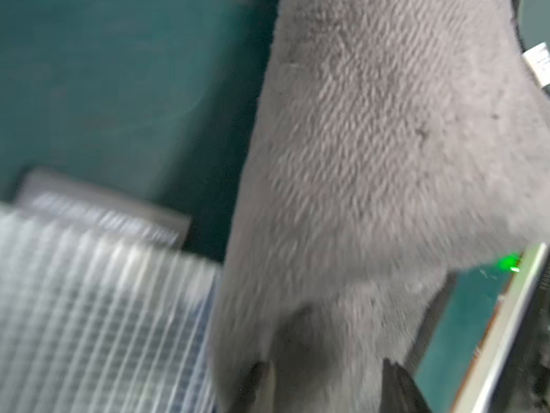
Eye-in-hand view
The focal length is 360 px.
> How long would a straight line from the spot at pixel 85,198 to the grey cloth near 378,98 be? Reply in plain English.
The distance separating the spot at pixel 85,198 and the grey cloth near 378,98 is roughly 2.8 in.
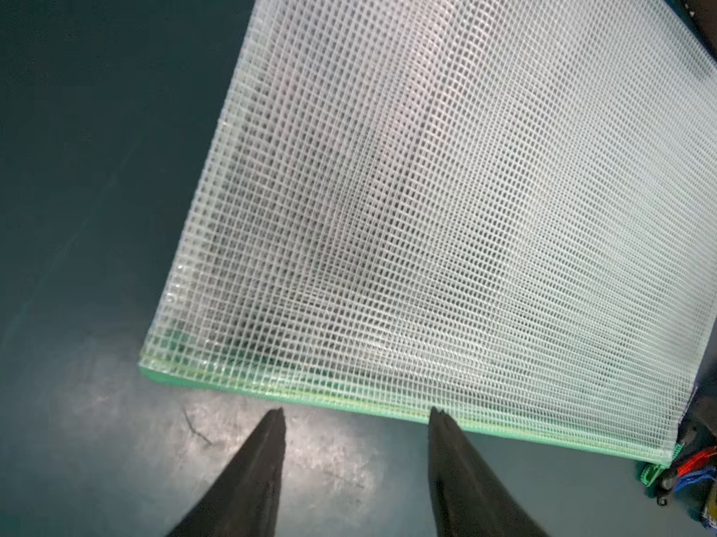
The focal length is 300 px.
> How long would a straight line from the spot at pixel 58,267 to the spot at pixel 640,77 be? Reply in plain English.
The distance separating the spot at pixel 58,267 and the spot at pixel 640,77 is roughly 13.3 in.
